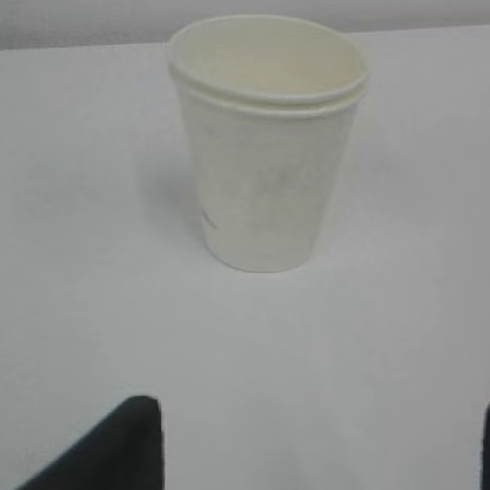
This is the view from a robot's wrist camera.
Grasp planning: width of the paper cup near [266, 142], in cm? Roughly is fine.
6 centimeters

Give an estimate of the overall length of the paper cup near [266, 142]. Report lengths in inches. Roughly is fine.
4 inches

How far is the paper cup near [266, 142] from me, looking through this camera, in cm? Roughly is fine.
24 centimeters

